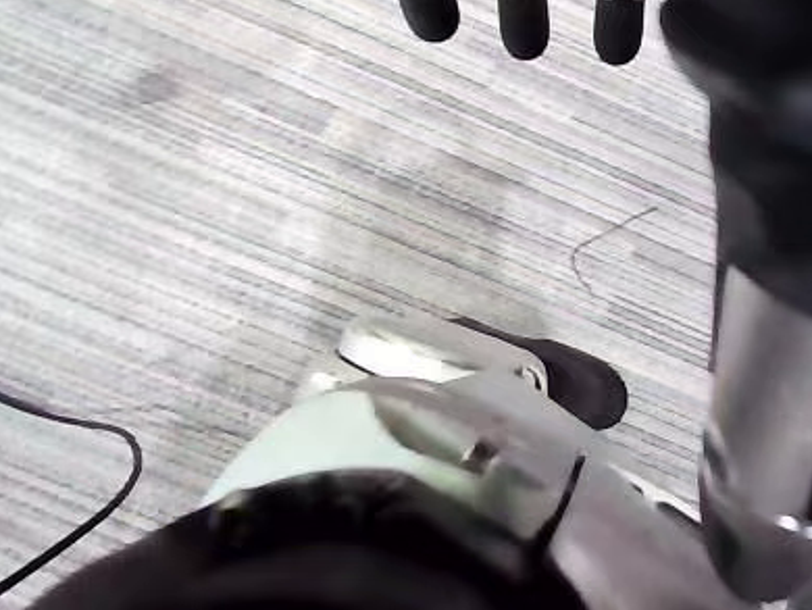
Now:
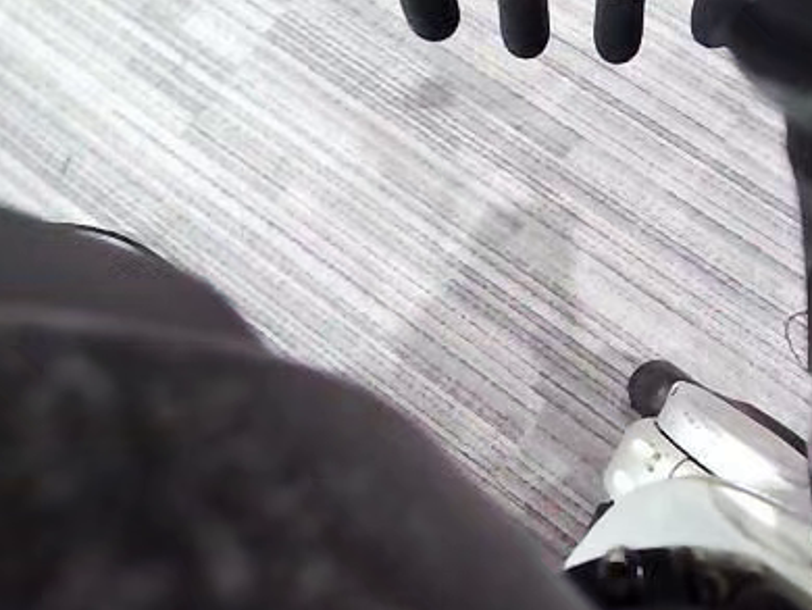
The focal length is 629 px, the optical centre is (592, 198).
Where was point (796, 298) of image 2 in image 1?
[579, 233]
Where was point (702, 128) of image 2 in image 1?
[461, 78]
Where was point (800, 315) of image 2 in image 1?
[585, 246]
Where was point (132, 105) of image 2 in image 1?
out of view
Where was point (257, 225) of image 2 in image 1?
out of view
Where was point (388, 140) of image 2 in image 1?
[112, 147]
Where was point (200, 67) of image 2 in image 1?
out of view
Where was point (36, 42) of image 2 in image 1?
out of view
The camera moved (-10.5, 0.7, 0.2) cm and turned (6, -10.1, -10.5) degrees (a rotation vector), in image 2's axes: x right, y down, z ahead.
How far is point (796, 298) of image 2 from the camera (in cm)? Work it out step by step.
In image 1: (579, 233)
Lens distortion: small
With the camera's turn undone = (579, 233) rotated by (-6, 10.1, 10.5) degrees = (678, 308)
Parallax in x = 678 - 796 = -118 px
Pixels from centre = 678 - 592 = 86 px
Depth = (focal length · move right - pixels from centre · move ahead) / parallax = (629 · (-10.5) - 86 · 0.2) / (-118) = (-6604.5 - 17.2) / (-118) = -6621.7 / (-118) = 56.1 cm
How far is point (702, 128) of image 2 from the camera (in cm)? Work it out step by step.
In image 1: (461, 78)
Lens distortion: small
With the camera's turn undone = (461, 78) rotated by (-6, 10.1, 10.5) degrees = (592, 135)
Parallax in x = 592 - 702 = -110 px
Pixels from centre = 592 - 592 = 0 px
Depth = (focal length · move right - pixels from centre · move ahead) / parallax = (629 · (-10.5) - 0 · 0.2) / (-110) = (-6604.5 - 0) / (-110) = -6604.5 / (-110) = 60.0 cm
